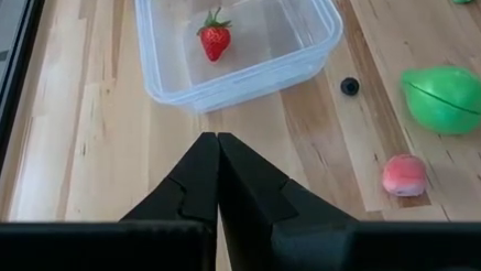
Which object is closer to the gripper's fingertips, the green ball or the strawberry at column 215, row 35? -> The green ball
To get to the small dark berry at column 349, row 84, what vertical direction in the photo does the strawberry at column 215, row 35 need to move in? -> Down
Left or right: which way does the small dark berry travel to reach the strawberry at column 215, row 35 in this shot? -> Left
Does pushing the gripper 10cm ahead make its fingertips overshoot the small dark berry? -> No
